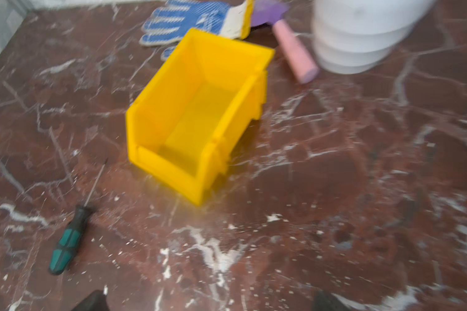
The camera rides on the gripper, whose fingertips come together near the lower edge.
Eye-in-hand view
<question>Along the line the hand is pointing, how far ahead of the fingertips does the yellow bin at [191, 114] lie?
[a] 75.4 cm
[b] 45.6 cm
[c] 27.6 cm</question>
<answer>[c]</answer>
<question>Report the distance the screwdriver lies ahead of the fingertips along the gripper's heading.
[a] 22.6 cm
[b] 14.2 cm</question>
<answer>[b]</answer>
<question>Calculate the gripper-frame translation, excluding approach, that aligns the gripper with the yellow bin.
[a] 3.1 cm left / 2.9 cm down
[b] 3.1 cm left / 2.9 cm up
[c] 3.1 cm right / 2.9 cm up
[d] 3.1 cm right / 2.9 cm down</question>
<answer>[b]</answer>
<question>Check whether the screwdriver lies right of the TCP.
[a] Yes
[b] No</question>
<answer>[b]</answer>
